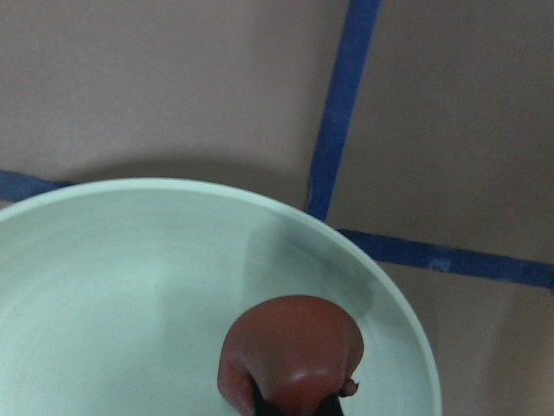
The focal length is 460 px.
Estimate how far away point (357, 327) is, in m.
0.155
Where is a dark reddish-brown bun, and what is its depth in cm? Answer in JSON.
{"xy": [293, 345], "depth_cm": 13.8}
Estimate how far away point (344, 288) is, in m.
0.162
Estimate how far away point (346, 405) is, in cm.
18.8
